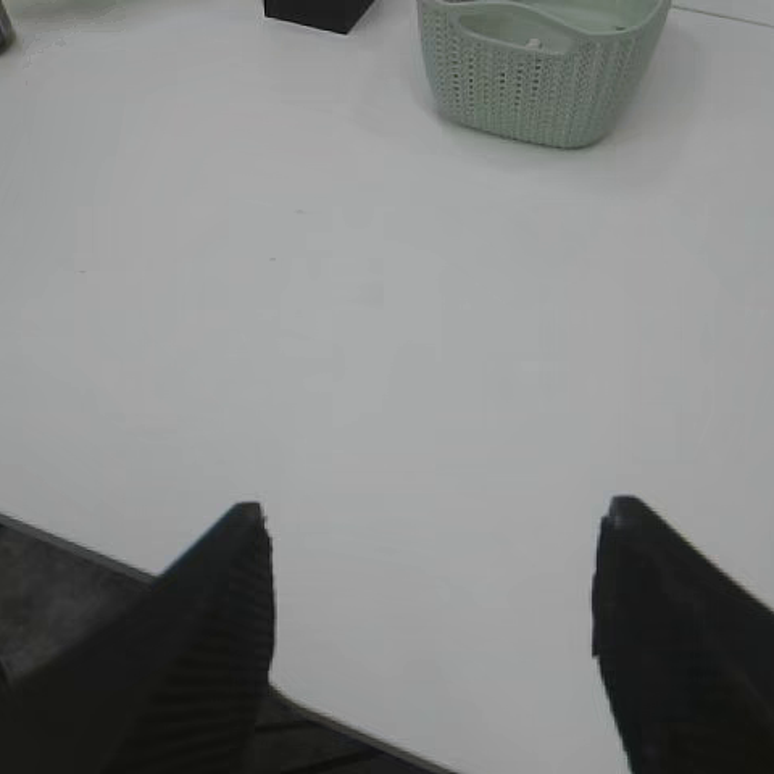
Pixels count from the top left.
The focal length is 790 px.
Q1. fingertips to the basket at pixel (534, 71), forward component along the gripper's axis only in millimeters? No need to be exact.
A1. approximately 406 mm

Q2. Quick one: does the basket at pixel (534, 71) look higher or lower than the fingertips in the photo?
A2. higher

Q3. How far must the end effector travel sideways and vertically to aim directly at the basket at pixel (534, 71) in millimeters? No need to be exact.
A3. right 70 mm, then up 32 mm

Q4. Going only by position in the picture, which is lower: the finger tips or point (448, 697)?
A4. point (448, 697)

